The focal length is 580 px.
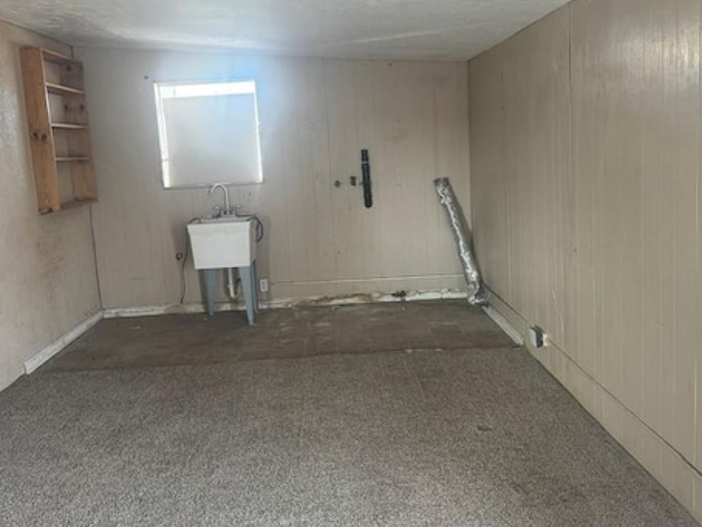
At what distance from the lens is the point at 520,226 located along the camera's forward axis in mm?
3770

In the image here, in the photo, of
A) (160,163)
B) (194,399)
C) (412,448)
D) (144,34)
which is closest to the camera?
(412,448)

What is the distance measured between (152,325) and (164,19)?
239 cm

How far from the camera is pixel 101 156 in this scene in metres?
4.66

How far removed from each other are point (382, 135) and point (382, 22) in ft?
5.29

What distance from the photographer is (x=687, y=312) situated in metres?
2.04

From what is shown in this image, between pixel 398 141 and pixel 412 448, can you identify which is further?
pixel 398 141

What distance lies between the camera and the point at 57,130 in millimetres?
4226

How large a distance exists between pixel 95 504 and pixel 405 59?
152 inches

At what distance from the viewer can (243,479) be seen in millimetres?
2347

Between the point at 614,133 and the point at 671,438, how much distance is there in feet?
3.91

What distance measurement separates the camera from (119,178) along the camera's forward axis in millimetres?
4696

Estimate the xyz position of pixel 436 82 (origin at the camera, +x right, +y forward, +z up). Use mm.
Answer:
(716, 4867, 1524)

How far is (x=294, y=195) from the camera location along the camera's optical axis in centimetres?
489

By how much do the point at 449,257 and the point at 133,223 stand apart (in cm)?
272

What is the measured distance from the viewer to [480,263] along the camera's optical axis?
4.88 m

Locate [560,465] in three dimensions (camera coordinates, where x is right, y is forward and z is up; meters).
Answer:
(0.83, 2.41, -0.81)

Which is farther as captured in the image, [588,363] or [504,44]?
[504,44]

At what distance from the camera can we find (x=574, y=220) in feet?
9.50

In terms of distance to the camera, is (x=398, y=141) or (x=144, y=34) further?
(x=398, y=141)

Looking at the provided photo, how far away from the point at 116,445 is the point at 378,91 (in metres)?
3.41

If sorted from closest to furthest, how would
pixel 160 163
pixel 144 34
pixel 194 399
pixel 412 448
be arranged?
pixel 412 448
pixel 194 399
pixel 144 34
pixel 160 163

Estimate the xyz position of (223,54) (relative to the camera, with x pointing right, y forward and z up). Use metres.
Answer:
(-1.03, 4.54, 1.68)
